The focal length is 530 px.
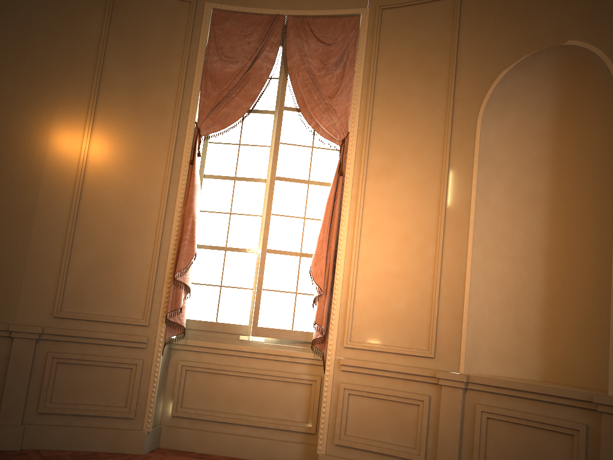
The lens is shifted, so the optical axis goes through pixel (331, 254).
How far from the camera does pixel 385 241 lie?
13.3 ft

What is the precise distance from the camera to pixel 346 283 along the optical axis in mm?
4109

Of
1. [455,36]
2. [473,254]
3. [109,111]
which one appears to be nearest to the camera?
[473,254]

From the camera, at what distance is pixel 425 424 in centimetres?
366

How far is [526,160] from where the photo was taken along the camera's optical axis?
13.1 ft

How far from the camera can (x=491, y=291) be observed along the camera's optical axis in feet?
12.5

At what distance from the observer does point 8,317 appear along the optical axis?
12.9 ft

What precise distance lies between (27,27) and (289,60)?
2.05 meters

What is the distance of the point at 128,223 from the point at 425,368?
2.58m

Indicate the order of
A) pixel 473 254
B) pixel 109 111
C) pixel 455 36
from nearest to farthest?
pixel 473 254, pixel 455 36, pixel 109 111

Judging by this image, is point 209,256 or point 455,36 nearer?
point 455,36

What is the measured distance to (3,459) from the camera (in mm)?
3599

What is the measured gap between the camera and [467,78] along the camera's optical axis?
13.0 feet

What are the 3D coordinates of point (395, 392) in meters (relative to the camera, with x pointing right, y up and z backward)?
(0.46, -0.99, -3.80)

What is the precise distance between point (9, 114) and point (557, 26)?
4.04 metres

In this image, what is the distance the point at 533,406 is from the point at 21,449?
3587 mm

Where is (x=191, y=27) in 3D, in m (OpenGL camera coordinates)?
(-1.19, 1.94, -4.53)

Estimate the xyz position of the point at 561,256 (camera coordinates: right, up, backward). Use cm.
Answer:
(164, -1, -377)

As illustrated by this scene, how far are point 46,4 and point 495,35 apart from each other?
11.5 feet

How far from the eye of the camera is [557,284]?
3.76 meters

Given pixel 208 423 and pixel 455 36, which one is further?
pixel 208 423

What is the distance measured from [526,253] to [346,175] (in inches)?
58.7

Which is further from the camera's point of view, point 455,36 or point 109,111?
point 109,111
